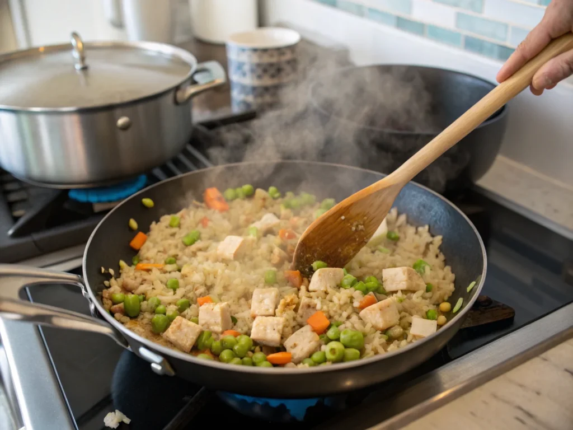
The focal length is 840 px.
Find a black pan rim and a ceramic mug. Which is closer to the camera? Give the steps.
Black pan rim: at (259, 369), depth ≈ 61.7 cm
Ceramic mug: at (261, 66), depth ≈ 100.9 cm
Comparison: 61.7 < 100.9
Answer: black pan rim
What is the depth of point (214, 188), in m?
0.86
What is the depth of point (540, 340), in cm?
70.2
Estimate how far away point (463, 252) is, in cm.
76.4
